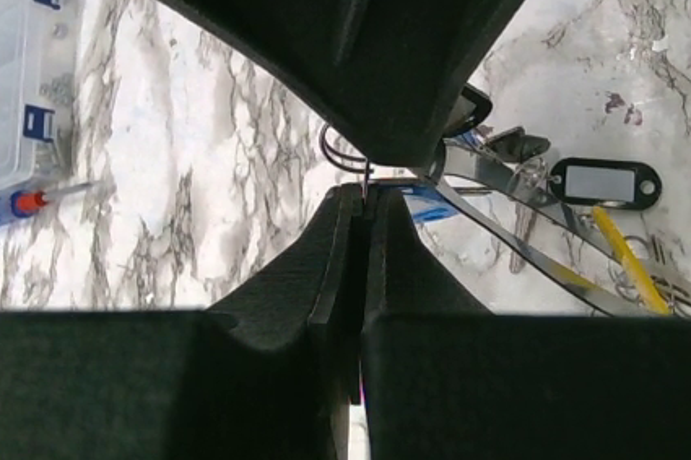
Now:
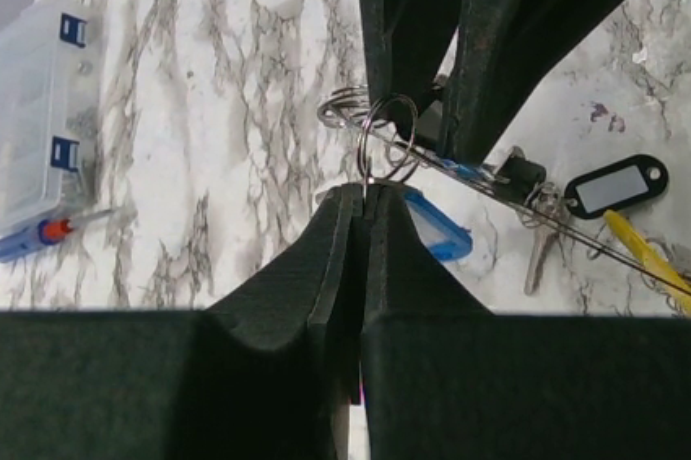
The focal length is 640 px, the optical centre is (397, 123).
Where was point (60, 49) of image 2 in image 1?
[33, 10]
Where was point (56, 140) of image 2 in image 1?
[28, 109]
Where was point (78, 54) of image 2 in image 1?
[53, 16]
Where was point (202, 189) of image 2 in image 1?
[185, 165]
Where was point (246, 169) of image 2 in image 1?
[232, 147]
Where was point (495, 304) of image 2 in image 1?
[496, 303]
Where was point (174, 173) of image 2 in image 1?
[156, 147]
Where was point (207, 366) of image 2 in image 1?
on the gripper
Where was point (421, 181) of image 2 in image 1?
hidden
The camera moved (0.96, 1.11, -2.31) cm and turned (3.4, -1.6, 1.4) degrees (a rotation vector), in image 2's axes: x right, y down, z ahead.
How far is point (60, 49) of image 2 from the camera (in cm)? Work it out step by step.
Same point in image 1: (33, 10)
Lens distortion: small
Corrected for the turn = (33, 10) rotated by (-3.4, 1.6, -1.4) degrees = (57, 59)
Shift in y = 59 − 49 = 10 px
Pixels from centre = 59 − 123 = -64 px
Depth = (focal length × move down − pixels from centre × move ahead) / shift = (640 × 1.11 − (-64) × (-2.31)) / 10 = (710.4 − 147.84) / 10 = 562.56 / 10 = 56.3 cm
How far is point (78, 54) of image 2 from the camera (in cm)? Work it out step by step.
Same point in image 1: (53, 16)
Lens distortion: small
Corrected for the turn = (53, 16) rotated by (-3.4, 1.6, -1.4) degrees = (76, 64)
Shift in y = 64 − 54 = 10 px
Pixels from centre = 64 − 123 = -59 px
Depth = (focal length × move down − pixels from centre × move ahead) / shift = (640 × 1.11 − (-59) × (-2.31)) / 10 = (710.4 − 136.29) / 10 = 574.11 / 10 = 57.4 cm
